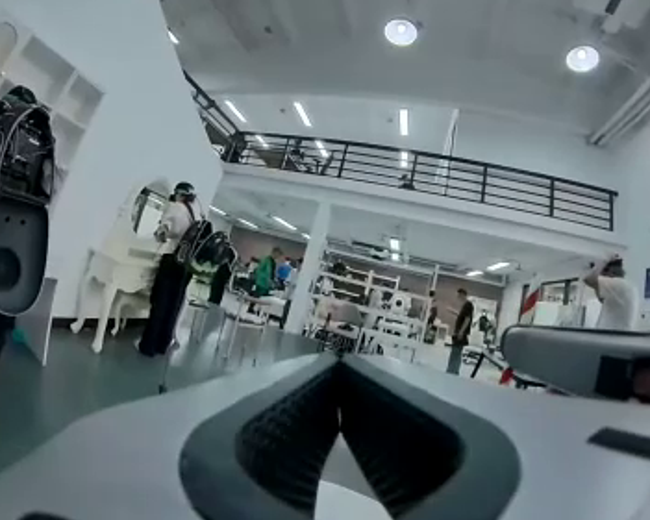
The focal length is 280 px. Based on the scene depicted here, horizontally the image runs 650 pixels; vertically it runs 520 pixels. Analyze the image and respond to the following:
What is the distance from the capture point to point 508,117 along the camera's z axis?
179.15 inches

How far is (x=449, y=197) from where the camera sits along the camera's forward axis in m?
4.216

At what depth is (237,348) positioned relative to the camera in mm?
3380

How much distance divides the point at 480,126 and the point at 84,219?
6535 millimetres

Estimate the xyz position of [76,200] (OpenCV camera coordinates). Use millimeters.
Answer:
(-1984, -397, 1786)

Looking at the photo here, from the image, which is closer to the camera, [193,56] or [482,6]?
[482,6]

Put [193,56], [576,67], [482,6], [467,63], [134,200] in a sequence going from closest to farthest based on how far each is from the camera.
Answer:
[134,200] → [576,67] → [482,6] → [467,63] → [193,56]

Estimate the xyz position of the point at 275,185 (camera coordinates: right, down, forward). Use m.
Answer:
(-0.996, -1.443, 5.318)

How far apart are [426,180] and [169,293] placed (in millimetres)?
4430

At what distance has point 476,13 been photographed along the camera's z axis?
345.7 cm

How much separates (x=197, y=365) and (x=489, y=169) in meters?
5.316

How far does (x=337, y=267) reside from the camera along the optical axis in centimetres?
505.3

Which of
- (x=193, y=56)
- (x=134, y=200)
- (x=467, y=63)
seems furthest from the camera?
(x=193, y=56)

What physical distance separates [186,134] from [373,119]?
18.980ft

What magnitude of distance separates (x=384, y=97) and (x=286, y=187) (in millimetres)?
2878

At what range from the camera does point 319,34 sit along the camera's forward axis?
515.9 cm

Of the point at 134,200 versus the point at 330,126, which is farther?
the point at 330,126

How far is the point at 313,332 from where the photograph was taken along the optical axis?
16.810ft

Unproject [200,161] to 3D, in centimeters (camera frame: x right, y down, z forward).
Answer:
(-153.4, -116.4, 312.5)

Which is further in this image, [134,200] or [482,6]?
[482,6]

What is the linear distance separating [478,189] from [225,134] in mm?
5511

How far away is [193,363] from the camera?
8.261 feet

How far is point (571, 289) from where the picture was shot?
4841 millimetres
